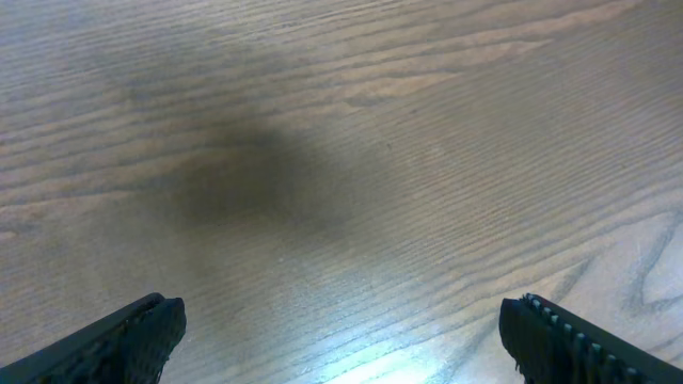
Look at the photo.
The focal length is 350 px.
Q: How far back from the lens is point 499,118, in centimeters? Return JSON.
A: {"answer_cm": 29.1}
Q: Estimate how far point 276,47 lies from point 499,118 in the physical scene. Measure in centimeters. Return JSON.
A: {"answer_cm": 19.4}
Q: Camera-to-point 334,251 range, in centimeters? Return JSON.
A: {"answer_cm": 24.4}
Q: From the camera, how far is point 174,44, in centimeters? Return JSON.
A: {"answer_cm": 26.9}
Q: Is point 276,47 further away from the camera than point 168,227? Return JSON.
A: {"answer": true}
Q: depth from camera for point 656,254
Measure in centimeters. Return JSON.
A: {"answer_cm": 27.7}
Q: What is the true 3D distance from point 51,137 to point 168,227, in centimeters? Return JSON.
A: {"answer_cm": 10.5}
